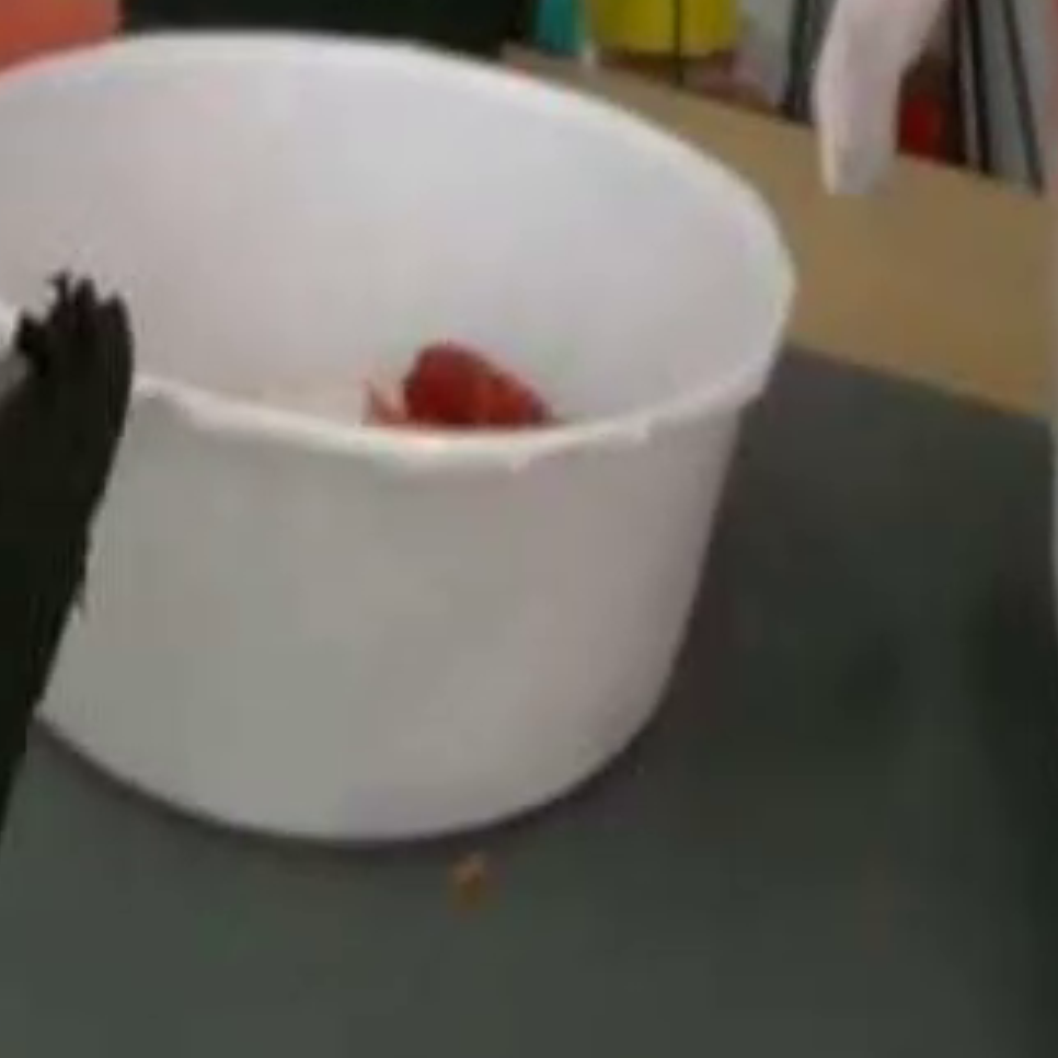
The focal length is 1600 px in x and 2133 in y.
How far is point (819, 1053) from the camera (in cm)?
34.8
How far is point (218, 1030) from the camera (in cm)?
32.9
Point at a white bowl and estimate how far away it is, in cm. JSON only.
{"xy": [356, 632], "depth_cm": 33.8}
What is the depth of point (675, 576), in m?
0.39
